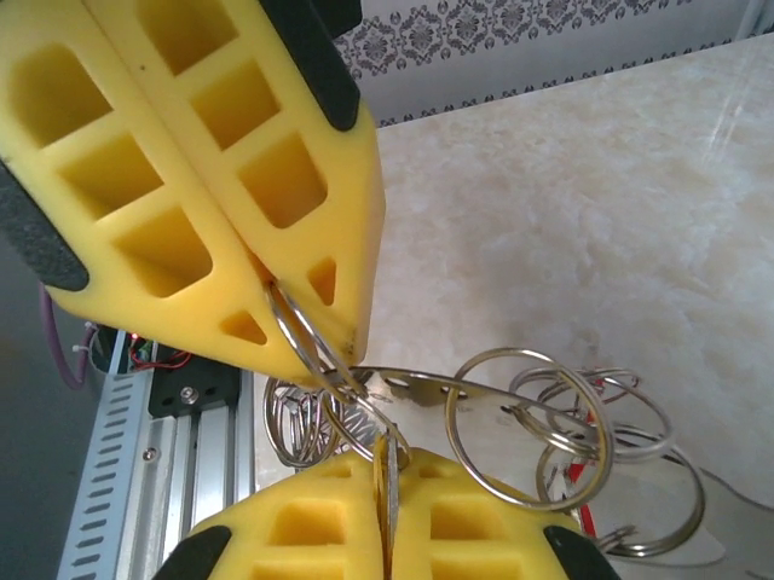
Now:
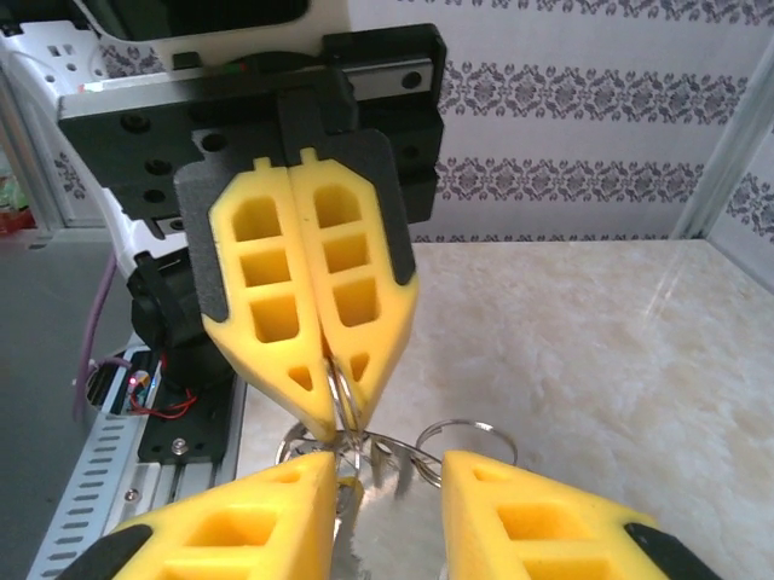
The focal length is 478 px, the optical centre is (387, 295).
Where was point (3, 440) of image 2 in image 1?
[18, 419]
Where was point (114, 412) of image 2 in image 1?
[121, 372]
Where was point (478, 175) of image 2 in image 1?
[478, 17]
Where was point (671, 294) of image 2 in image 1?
[743, 108]
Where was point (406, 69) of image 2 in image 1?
moved
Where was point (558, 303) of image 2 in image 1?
[597, 151]
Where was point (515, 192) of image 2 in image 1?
[528, 28]
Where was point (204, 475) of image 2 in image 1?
[222, 419]
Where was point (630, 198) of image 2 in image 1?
[677, 0]
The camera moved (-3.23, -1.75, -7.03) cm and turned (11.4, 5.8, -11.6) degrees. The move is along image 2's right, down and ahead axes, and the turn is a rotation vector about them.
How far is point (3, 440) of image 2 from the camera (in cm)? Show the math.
In image 1: (18, 419)
Lens distortion: small
With the camera's turn undone = (18, 419) rotated by (-11.4, -5.8, 11.6) degrees = (-125, 447)
Shift in x = -125 - 3 = -128 px
Pixels from centre = -125 - 387 = -512 px
Depth = (focal length * move right - pixels from centre * move ahead) / shift = (478 * (-3.23) - (-512) * (-7.03)) / (-128) = (-1543.94 - 3599.36) / (-128) = -5143.3 / (-128) = 40.2 cm
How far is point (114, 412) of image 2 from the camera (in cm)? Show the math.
In image 1: (121, 372)
Lens distortion: small
With the camera's turn undone = (121, 372) rotated by (-11.4, -5.8, 11.6) degrees = (18, 414)
Shift in x = 18 - 114 = -96 px
Pixels from centre = 18 - 387 = -369 px
Depth = (focal length * move right - pixels from centre * move ahead) / shift = (478 * (-3.23) - (-369) * (-7.03)) / (-96) = (-1543.94 - 2594.07) / (-96) = -4138.01 / (-96) = 43.1 cm
